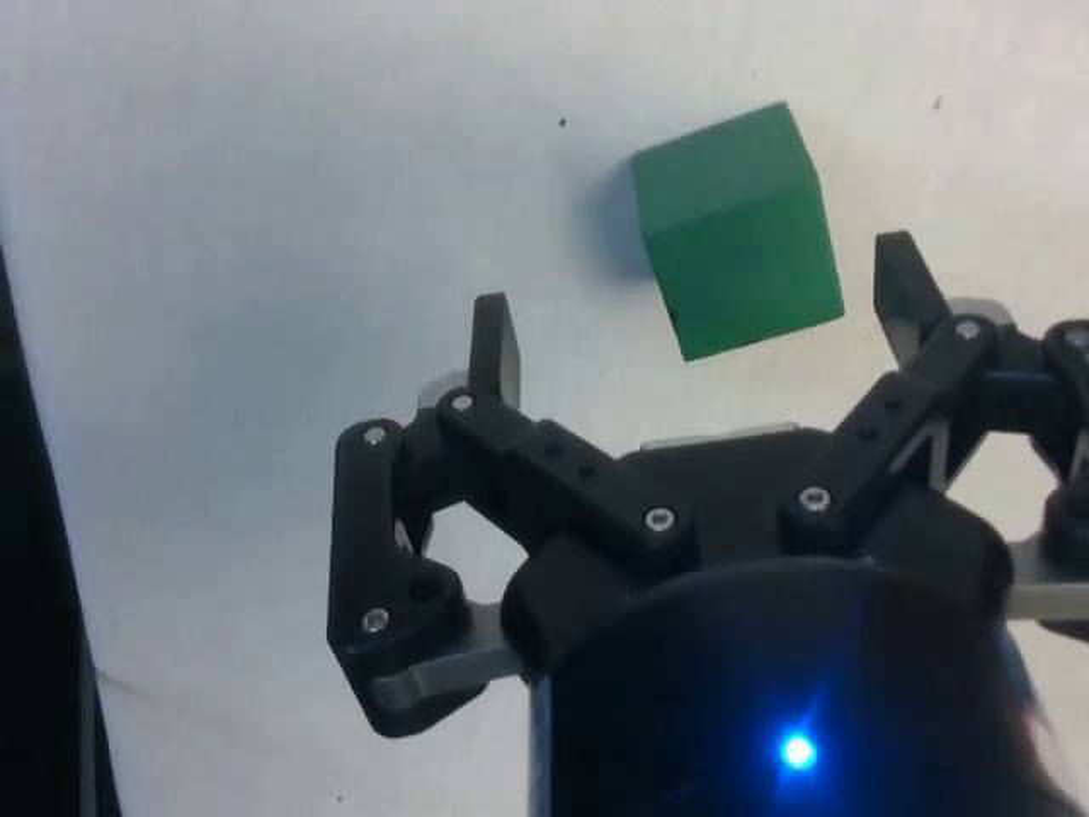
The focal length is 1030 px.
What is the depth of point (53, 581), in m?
0.455
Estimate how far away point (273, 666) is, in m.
0.494
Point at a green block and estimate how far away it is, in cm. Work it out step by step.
Position in the image: (739, 230)
Edge pixels: (704, 130), (773, 337)
Apparent size = sqrt((773 - 704)**2 + (337 - 130)**2) = 218 px
Real size ~ 6.5 cm
Distance = focal length * real size / apparent size = 1030 * 6.5 / 218 = 30.7 cm
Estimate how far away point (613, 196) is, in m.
0.336
